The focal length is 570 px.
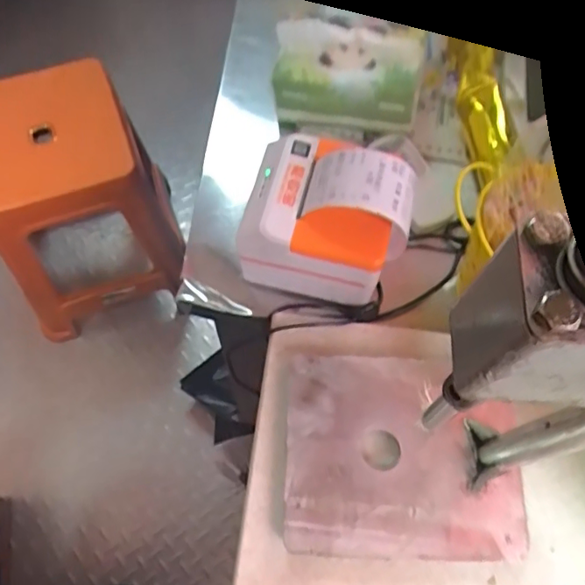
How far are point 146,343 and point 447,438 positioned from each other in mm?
982

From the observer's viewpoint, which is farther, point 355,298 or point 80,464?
point 80,464

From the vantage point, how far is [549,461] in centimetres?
44.9

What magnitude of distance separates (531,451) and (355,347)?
0.569 feet

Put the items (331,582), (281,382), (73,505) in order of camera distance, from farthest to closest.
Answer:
(73,505) → (281,382) → (331,582)

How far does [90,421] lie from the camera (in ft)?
4.090

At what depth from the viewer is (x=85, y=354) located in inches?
50.96

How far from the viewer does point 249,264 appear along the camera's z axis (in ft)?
1.615

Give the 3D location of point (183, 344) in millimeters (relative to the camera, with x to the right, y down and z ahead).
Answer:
(-246, 118, 1287)

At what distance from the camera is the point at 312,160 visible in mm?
462

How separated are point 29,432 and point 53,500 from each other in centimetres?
16.1

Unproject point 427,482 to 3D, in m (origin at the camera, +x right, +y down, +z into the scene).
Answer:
(0.104, 0.145, 0.436)

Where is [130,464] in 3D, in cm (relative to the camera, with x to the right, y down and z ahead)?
(-34.4, 36.6, 121.2)

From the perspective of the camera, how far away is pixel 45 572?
1.127 meters

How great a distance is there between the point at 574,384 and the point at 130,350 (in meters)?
1.236

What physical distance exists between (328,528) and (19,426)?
41.18 inches

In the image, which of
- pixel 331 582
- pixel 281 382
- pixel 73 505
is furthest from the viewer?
pixel 73 505

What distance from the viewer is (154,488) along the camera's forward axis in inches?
46.22

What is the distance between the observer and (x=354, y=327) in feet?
1.599

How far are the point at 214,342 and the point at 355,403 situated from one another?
0.875m

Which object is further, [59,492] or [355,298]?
[59,492]

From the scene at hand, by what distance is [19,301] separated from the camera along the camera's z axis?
125.5cm

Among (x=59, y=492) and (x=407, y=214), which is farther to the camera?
(x=59, y=492)
